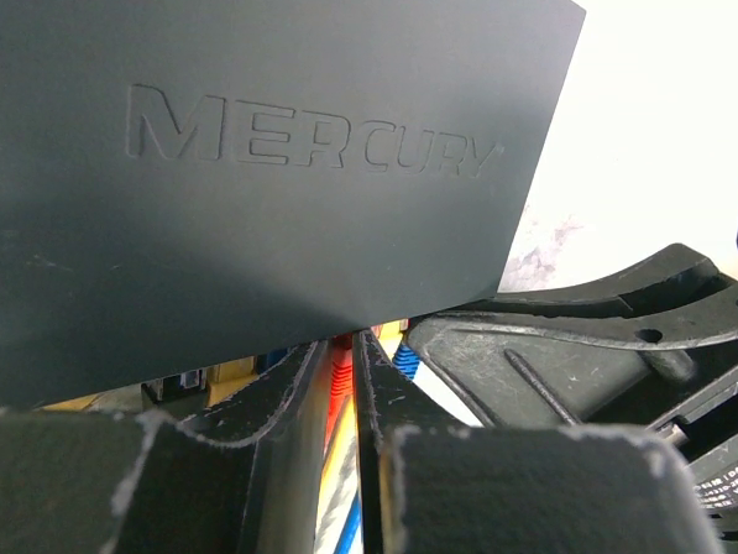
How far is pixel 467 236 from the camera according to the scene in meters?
0.15

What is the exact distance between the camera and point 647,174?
0.33 metres

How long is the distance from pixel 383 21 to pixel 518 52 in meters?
0.05

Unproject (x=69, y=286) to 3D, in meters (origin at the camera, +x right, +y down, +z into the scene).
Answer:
(-0.049, 0.002, 0.077)

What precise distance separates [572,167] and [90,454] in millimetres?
252

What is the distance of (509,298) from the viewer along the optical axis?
0.593ft

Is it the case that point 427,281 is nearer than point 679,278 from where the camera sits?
Yes

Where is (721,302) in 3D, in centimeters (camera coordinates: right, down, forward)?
(12.0, 0.9, 16.5)

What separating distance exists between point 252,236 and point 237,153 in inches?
0.71

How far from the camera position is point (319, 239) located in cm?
11.2

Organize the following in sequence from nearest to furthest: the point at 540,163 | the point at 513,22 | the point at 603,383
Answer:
1. the point at 513,22
2. the point at 603,383
3. the point at 540,163

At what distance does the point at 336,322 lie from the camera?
0.428 ft

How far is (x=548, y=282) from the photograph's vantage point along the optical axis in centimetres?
28.0

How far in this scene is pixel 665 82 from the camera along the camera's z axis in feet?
0.94

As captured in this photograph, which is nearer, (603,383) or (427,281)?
(427,281)

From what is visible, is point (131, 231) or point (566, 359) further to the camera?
point (566, 359)

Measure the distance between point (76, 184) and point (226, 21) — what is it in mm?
35

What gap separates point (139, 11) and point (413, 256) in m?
0.09

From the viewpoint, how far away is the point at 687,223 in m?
0.46

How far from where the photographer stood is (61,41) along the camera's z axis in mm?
63

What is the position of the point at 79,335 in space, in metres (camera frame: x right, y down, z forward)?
(-0.050, 0.010, 0.082)

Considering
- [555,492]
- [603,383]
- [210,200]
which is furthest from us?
[603,383]
